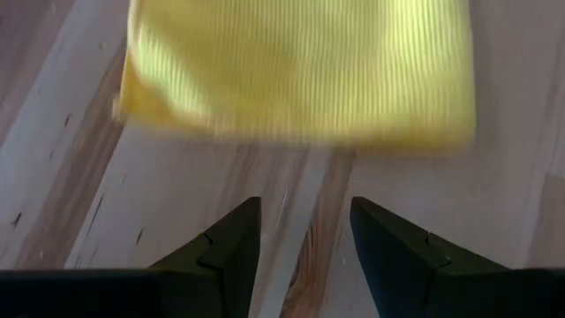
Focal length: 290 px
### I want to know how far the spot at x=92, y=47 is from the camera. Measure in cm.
roughly 12.6 cm

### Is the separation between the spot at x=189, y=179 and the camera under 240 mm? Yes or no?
yes

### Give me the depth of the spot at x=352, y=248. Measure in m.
roughly 0.120 m

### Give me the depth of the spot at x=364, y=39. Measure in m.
roughly 0.129 m

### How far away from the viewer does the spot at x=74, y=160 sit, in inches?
roughly 4.7 in

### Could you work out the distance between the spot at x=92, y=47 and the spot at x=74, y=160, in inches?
roughly 2.0 in

